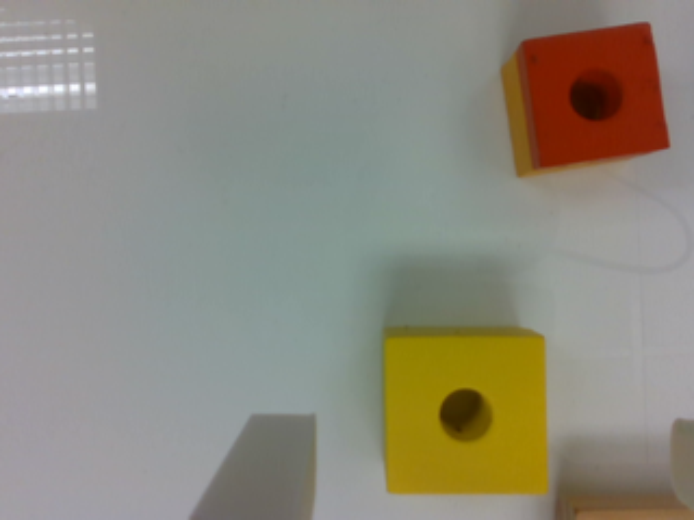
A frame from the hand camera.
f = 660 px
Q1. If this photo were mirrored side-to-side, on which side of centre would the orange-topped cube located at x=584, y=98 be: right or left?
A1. left

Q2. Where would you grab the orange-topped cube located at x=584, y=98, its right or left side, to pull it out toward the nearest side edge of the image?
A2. right

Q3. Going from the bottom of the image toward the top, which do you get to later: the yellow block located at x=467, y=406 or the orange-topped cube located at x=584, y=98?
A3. the orange-topped cube

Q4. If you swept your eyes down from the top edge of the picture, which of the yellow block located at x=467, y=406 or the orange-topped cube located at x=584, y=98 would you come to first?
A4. the orange-topped cube

